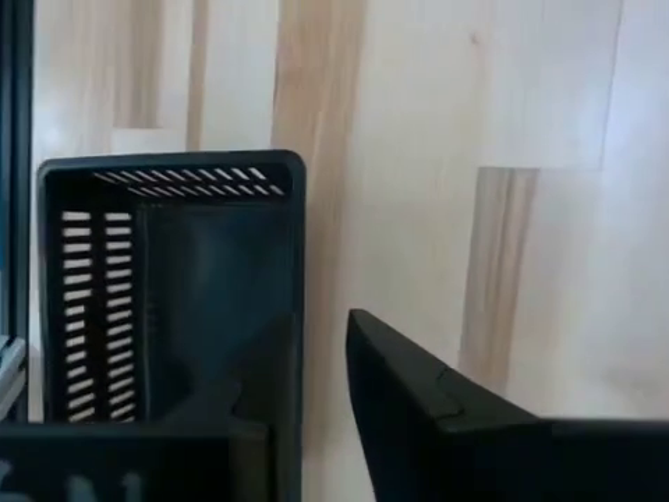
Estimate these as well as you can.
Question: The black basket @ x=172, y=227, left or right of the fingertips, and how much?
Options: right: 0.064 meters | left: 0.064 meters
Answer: left: 0.064 meters

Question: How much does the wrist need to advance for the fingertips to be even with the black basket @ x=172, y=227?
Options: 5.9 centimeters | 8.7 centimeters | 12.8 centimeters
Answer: 12.8 centimeters

